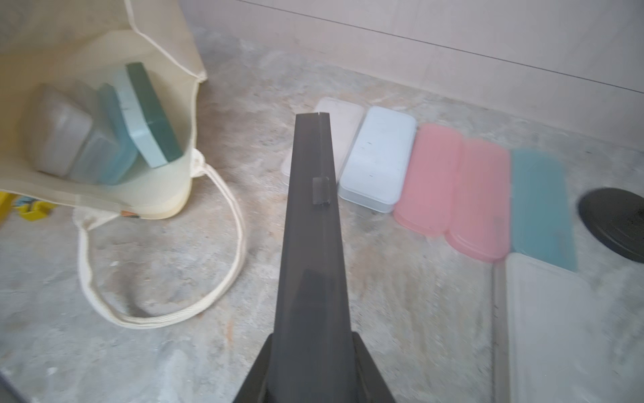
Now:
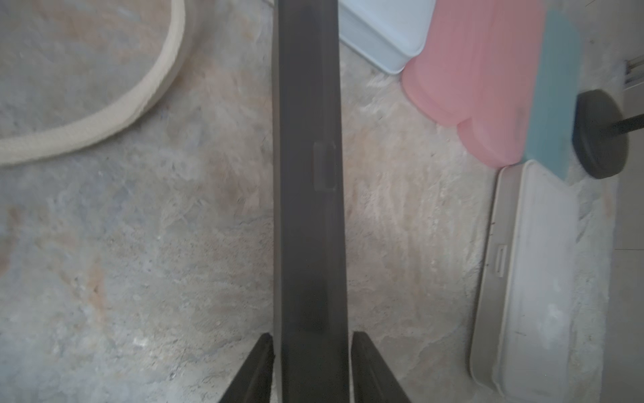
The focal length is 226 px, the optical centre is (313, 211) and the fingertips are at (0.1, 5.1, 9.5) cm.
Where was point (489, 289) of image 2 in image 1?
[501, 366]
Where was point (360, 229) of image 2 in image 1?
[370, 307]
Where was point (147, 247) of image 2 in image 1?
[251, 311]
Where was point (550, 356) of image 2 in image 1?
out of view
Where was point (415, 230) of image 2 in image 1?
[416, 310]
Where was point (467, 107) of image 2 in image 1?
[444, 223]
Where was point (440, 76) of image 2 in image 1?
[418, 209]
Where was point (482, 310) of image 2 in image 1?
[499, 388]
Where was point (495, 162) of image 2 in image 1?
[484, 257]
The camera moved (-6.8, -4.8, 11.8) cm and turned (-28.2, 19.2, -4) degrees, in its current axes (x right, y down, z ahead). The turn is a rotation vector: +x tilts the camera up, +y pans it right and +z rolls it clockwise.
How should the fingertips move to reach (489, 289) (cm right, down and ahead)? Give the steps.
Match in image 1: (501, 366)
Lens distortion: small
Corrected for the turn = (501, 366) rotated by (28.2, -19.2, 4) degrees = (375, 230)
Parallax in x = 375 - 489 = -114 px
Pixels from centre = 375 - 313 = 62 px
Depth = (focal length × move right - pixels from centre × move ahead) / parallax = (226 × (-6.8) - 62 × 11.8) / (-114) = (-1536.8 - 731.6) / (-114) = -2268.4 / (-114) = 19.9 cm
Right of the camera ≈ 15.6 cm
Down from the camera ≈ 6.4 cm
Offset = (right, down, depth) - fingertips = (15.6, 6.4, 19.9) - (0.1, 5.1, 9.5) = (15.5, 1.3, 10.4) cm
Between the fingers? no
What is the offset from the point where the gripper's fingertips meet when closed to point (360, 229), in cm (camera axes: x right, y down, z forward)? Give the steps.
Match in image 1: (370, 307)
Lens distortion: small
Corrected for the turn = (370, 307) rotated by (28.2, -19.2, 4) degrees = (288, 190)
Parallax in x = 288 - 360 = -72 px
Pixels from centre = 288 - 313 = -25 px
Depth = (focal length × move right - pixels from centre × move ahead) / parallax = (226 × (-6.8) - (-25) × 11.8) / (-72) = (-1536.8 - (-295)) / (-72) = -1241.8 / (-72) = 17.2 cm
Right of the camera = (x - centre x) × depth / focal length = (360 - 313) × 17.2 / 226 = 3.6 cm
Down from the camera = (y - centre y) × depth / focal length = (229 - 211) × 17.2 / 226 = 1.4 cm
Offset = (right, down, depth) - fingertips = (3.6, 1.4, 17.2) - (0.1, 5.1, 9.5) = (3.5, -3.7, 7.7) cm
Between the fingers? no
